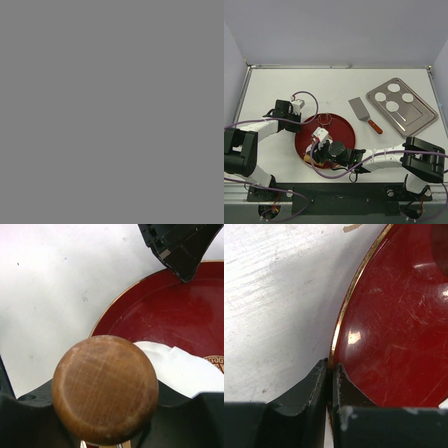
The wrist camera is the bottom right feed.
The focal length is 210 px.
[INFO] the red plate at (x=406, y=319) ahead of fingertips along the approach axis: 3.0 centimetres
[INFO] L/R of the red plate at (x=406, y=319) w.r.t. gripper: right
